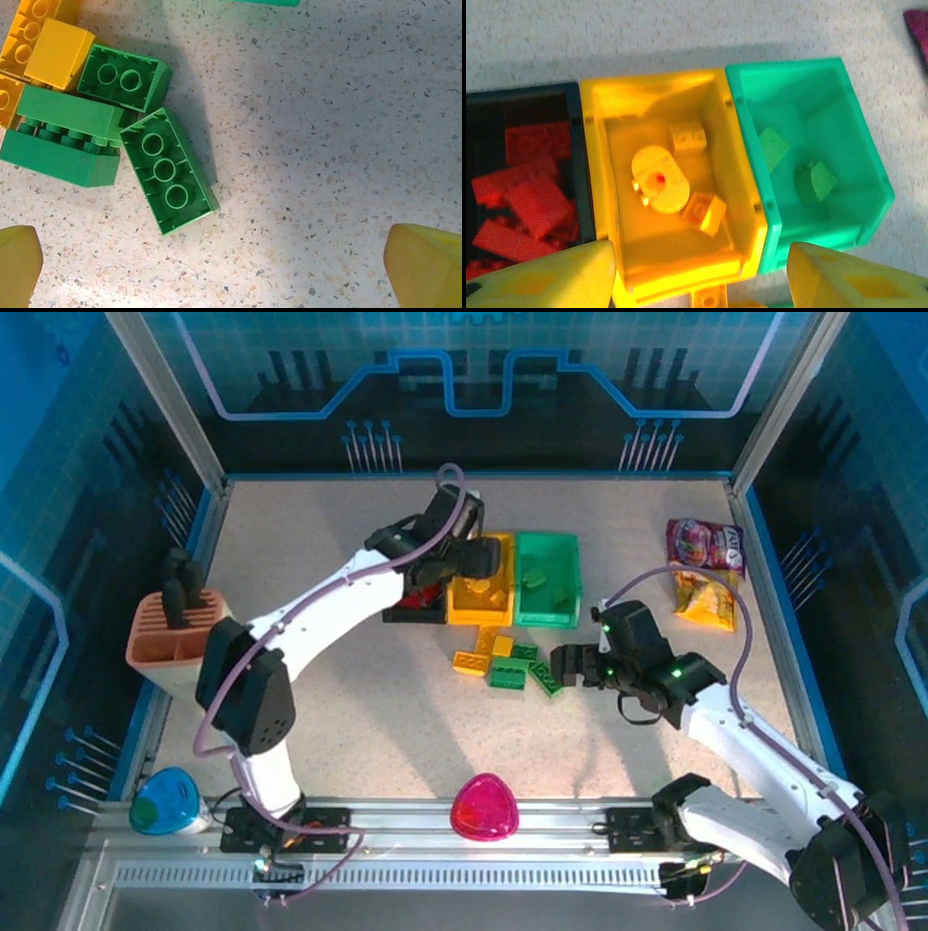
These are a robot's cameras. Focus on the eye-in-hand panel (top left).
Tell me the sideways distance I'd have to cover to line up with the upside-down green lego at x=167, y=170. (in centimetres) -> 2.4 cm to the left
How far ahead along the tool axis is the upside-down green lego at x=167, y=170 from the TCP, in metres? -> 0.101 m
